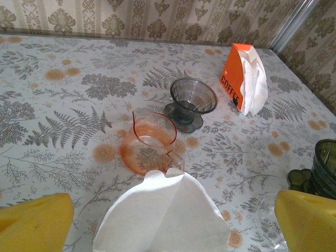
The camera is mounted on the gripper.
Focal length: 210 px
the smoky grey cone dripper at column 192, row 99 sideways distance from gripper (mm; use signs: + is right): 49
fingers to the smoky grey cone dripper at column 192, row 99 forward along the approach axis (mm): 376
